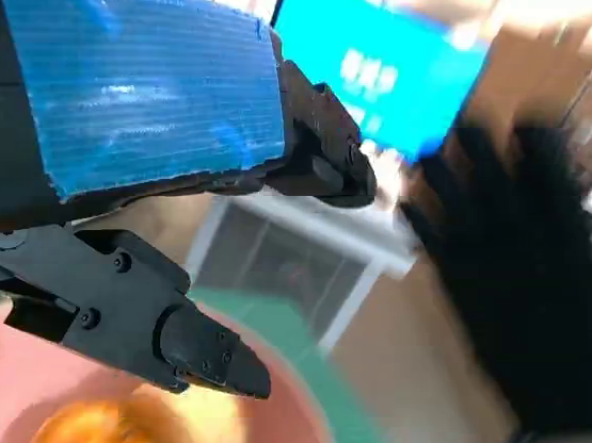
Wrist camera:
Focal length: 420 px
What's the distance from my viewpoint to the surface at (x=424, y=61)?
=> 1.060 meters.
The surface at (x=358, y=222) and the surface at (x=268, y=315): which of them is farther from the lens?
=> The surface at (x=358, y=222).
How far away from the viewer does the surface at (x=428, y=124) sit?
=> 1.104 meters.
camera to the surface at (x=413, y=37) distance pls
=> 1.045 meters.
